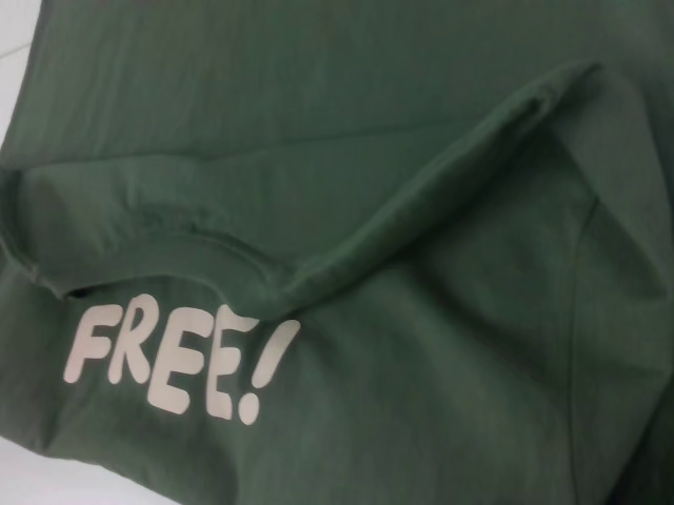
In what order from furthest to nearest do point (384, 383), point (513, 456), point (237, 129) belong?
point (237, 129) → point (384, 383) → point (513, 456)

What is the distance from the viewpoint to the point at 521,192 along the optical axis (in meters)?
0.25

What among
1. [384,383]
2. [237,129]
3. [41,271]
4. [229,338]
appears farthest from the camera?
[41,271]

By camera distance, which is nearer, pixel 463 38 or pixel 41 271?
pixel 463 38

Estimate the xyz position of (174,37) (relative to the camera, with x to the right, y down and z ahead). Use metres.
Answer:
(-0.114, -0.146, 0.432)

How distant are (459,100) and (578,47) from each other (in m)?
0.05

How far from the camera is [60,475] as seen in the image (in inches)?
14.65

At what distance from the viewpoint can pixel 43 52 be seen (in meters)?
0.54

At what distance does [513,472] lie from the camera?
221 mm

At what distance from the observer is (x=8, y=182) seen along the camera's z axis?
1.655ft

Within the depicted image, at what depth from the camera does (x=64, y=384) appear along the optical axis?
15.40 inches

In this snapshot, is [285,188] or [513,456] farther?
[285,188]

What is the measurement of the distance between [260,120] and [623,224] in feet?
0.68

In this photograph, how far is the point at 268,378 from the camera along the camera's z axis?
0.29 m

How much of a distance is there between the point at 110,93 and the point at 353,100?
0.23 m

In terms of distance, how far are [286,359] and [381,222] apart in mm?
78

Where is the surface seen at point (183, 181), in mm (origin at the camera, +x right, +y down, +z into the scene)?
(-96, -43, 383)

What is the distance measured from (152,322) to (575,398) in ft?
0.77

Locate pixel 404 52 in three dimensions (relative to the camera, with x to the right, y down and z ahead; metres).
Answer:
(0.029, -0.097, 0.308)

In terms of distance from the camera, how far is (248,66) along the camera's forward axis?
377 millimetres

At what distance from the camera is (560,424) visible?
218 millimetres

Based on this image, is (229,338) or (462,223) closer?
(462,223)

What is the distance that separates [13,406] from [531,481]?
1.117 feet
